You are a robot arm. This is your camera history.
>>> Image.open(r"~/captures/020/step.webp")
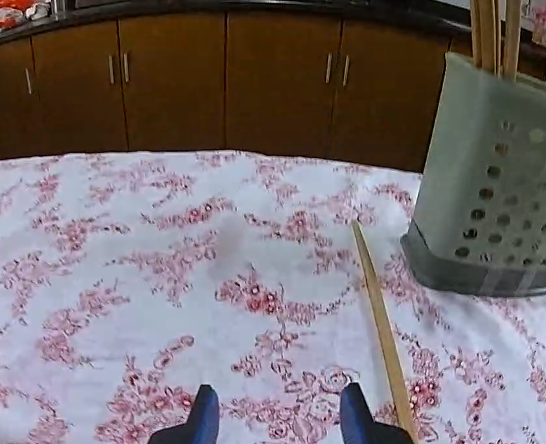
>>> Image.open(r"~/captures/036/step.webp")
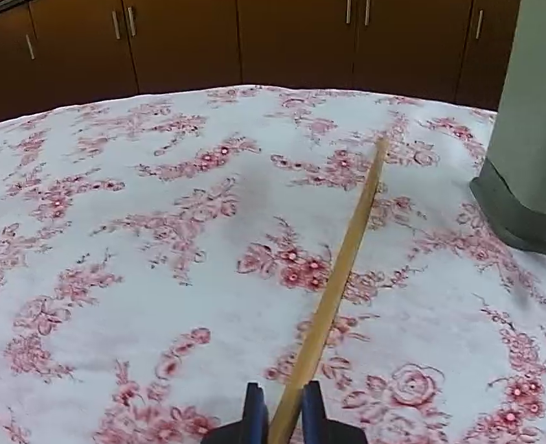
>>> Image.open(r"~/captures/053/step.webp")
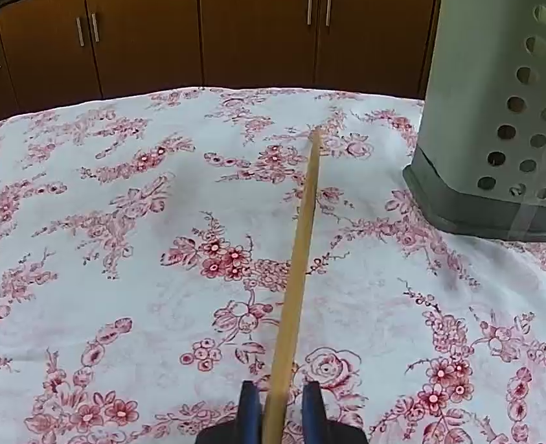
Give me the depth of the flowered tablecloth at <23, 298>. 6.1 in
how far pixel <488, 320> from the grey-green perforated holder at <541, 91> 4.1 in
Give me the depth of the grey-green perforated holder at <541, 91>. 5.4 in
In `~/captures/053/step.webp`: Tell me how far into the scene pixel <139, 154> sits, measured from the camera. 9.6 in
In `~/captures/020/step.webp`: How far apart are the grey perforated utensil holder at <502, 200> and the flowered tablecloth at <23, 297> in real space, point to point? 11.9 in
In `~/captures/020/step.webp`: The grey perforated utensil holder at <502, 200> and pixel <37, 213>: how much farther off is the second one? 3.6 in
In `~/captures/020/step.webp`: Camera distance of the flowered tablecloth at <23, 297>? 8.6 in
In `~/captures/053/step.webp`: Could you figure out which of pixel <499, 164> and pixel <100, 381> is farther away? pixel <499, 164>
